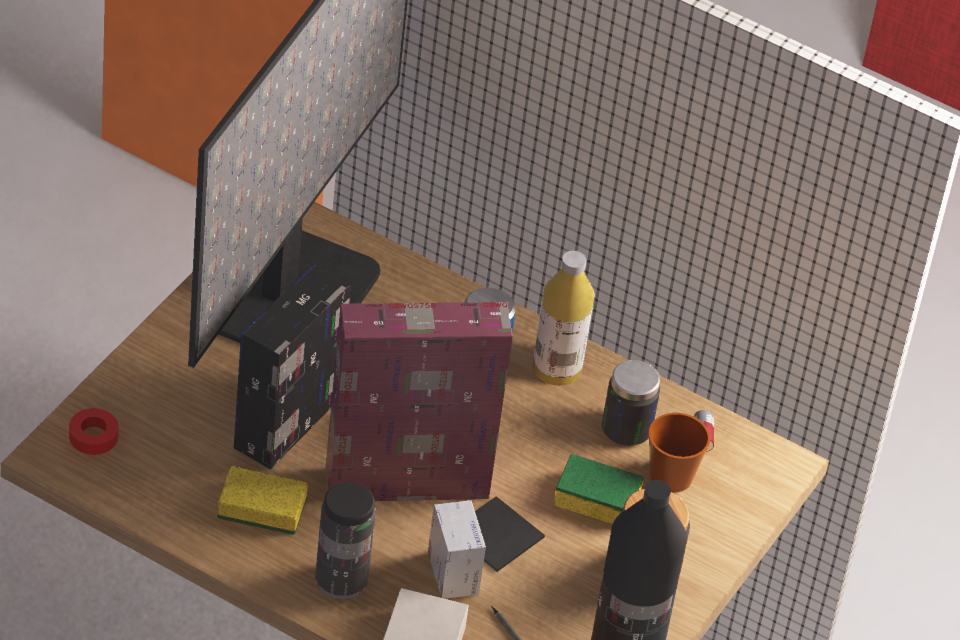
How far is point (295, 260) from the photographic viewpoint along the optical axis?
454.4cm

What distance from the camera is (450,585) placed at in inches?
166.19

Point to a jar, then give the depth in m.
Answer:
(345, 540), 4.137 m

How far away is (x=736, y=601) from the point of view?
4993 mm

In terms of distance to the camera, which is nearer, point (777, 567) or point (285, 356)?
point (285, 356)

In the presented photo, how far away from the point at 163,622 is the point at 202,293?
3.378 ft

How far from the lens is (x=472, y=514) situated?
166.03 inches

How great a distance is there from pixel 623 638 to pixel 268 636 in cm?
110.9

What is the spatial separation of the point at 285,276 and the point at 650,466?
0.543 meters

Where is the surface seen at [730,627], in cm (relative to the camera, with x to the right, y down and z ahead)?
(36.1, 44.4, 503.5)

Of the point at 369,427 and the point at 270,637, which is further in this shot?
the point at 270,637

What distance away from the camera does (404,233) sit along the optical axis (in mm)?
4902

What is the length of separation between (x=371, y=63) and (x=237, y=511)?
2.066 ft

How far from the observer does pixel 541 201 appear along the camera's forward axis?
4.710 m

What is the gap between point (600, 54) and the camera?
4484 millimetres

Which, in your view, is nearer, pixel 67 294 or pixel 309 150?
pixel 309 150

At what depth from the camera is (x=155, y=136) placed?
5712 mm

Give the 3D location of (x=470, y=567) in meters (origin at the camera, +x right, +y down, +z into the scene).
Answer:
(-0.011, 0.298, 4.205)
